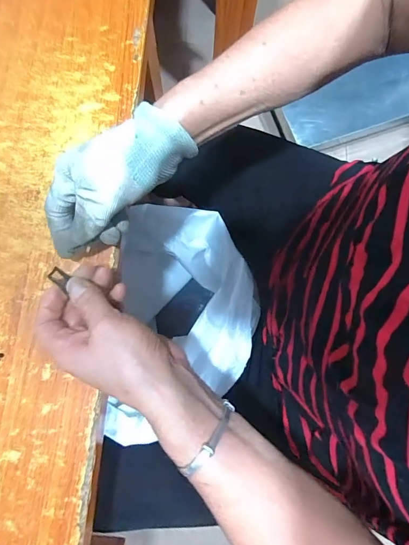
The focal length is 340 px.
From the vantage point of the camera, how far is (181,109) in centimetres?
23.9

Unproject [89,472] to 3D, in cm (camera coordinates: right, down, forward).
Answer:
(-10.3, 17.5, 32.1)

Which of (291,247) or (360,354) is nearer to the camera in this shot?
(360,354)

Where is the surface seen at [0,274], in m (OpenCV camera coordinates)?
(-0.207, 0.001, 0.339)

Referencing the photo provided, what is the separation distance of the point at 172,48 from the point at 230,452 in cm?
131.2

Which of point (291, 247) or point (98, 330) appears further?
point (291, 247)

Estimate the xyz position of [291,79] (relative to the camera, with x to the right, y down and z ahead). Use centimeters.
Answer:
(7.0, -15.5, 26.1)

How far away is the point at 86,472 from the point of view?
32.0 centimetres

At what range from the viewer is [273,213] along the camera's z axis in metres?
0.469

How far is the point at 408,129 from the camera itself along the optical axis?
988 mm

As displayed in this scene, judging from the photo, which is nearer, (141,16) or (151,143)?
(151,143)

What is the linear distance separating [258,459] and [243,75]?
0.907 feet

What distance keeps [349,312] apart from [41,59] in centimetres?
42.1

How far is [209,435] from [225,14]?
0.754 meters

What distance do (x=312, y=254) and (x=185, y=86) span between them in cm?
21.6

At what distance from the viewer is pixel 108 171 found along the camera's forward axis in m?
0.247

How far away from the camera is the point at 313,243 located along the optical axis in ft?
1.239

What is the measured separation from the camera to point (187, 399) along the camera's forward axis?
0.246 metres

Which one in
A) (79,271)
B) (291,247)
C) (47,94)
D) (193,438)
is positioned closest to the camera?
(193,438)

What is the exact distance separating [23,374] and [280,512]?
0.796 feet

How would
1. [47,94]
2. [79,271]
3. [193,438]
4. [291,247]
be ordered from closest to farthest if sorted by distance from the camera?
[193,438] → [79,271] → [47,94] → [291,247]

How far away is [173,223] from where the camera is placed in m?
0.512

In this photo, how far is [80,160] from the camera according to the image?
0.832 feet
